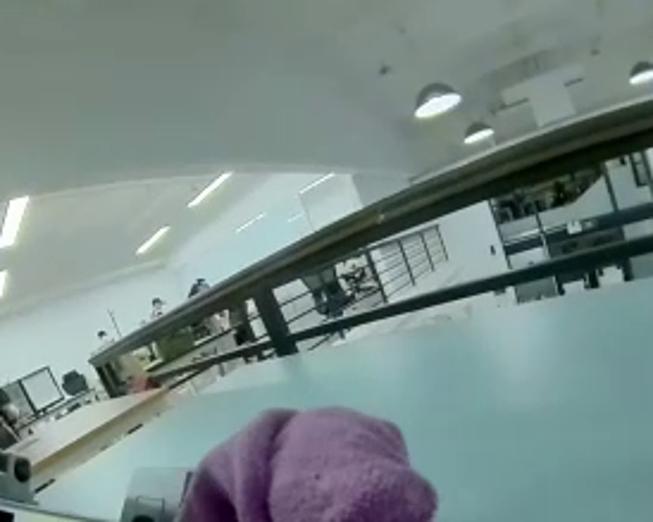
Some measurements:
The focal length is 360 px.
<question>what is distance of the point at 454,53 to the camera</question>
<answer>4.45 meters</answer>
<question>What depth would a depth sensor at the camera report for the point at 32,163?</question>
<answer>1.98 meters</answer>
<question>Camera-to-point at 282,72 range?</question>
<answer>3.74 meters</answer>
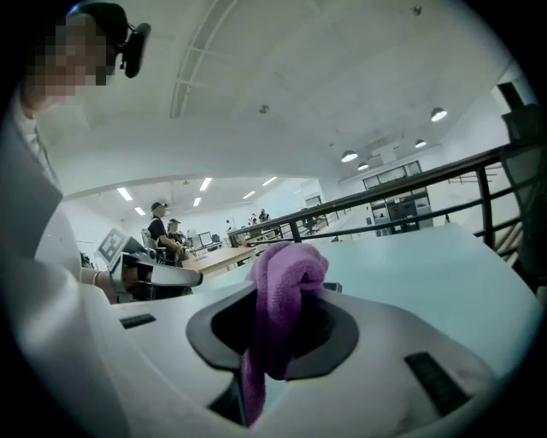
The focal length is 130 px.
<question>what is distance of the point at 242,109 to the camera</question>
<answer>2.33 meters</answer>
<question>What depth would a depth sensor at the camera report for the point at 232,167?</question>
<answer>2.59 meters</answer>
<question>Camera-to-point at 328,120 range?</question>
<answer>3.06 meters</answer>
